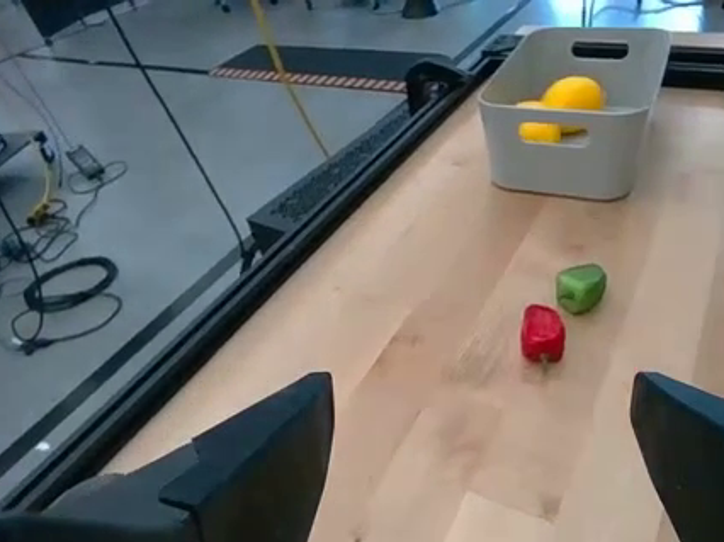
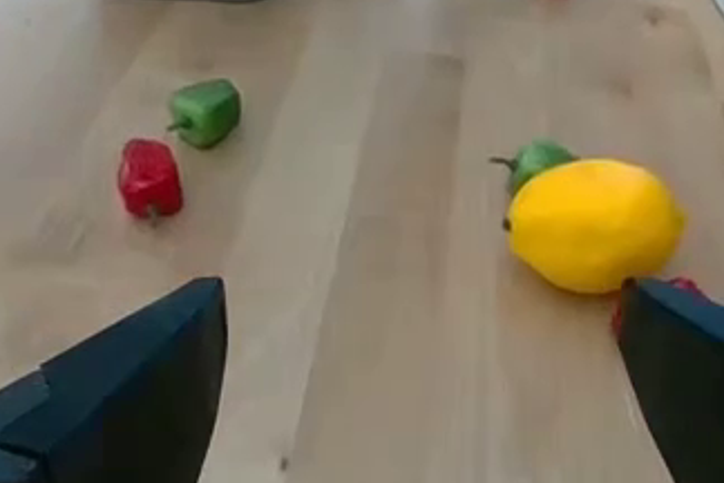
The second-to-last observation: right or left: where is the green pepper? right
